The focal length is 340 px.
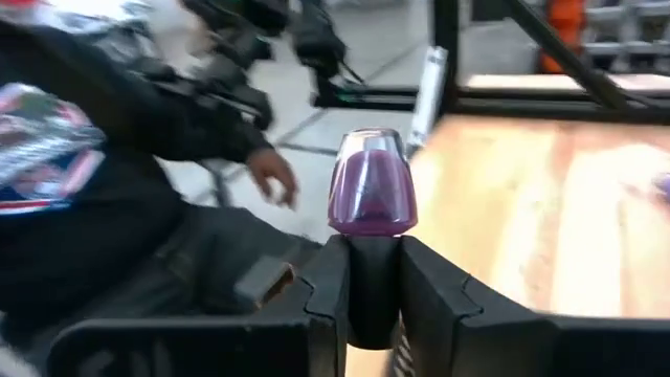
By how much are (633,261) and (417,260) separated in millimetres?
294

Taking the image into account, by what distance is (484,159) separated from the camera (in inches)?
17.18

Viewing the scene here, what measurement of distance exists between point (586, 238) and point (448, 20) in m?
0.345

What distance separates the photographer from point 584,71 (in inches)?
17.08

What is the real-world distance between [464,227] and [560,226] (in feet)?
0.284

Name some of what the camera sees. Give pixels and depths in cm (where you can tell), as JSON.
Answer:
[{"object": "person", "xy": [95, 178]}, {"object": "purple nail polish bottle", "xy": [372, 196], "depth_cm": 9.2}]

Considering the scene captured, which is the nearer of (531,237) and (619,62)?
(531,237)

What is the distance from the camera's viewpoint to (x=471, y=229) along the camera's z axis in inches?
13.30

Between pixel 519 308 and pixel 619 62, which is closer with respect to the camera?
pixel 519 308

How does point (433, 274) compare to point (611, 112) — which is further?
point (611, 112)

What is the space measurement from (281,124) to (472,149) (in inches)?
104.88

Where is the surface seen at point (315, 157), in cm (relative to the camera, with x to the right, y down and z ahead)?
(-15.1, -22.3, 233.2)

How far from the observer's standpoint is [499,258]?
303 millimetres

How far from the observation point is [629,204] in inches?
12.75

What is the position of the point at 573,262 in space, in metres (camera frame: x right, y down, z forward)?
(0.199, 0.061, 0.284)

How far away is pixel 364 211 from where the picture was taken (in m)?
0.092

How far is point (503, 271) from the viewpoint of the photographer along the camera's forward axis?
0.952 ft

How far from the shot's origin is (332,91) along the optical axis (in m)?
0.666
